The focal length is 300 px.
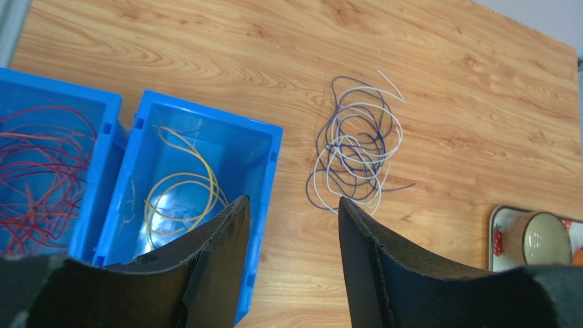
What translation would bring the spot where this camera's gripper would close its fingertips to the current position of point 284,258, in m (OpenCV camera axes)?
(-0.015, 0.116, 0.289)

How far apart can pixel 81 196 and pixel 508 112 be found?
80.1 centimetres

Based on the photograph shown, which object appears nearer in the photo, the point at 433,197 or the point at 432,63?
the point at 433,197

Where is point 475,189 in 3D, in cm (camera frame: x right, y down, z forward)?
(35.6, 4.5, 58.2)

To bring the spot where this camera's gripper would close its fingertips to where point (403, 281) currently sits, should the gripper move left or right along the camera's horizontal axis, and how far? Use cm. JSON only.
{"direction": "right", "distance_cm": 2.3}

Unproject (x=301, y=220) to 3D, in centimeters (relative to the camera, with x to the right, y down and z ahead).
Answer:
(0.9, 8.2, 45.4)

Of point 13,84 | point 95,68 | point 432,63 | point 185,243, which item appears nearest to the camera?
point 185,243

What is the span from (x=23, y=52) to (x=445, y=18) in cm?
72.1

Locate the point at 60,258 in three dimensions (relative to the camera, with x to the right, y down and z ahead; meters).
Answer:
(-0.027, 0.010, 0.033)

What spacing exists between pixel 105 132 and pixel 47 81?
66 mm

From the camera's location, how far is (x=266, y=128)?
0.336 m

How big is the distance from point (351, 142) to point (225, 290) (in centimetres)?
43.1

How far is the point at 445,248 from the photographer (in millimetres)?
538

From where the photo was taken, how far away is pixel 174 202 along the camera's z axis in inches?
15.56

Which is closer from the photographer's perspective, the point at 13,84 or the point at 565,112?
the point at 13,84

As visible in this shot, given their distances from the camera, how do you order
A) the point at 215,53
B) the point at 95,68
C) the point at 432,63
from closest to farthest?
the point at 95,68 < the point at 215,53 < the point at 432,63

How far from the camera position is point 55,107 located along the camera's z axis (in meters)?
0.313

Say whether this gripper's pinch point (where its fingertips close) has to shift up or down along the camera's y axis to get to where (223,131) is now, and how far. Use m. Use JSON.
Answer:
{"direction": "up", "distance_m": 0.062}

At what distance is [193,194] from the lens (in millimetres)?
404

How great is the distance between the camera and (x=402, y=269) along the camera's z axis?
0.208 feet

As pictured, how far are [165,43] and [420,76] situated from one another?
17.98 inches

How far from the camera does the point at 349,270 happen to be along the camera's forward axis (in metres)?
0.116

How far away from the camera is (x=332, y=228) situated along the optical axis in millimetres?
470

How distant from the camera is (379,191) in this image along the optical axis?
19.95 inches

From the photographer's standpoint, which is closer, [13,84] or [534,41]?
[13,84]

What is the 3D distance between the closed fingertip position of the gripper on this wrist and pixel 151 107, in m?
0.227

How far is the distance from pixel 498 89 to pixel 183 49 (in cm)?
64.6
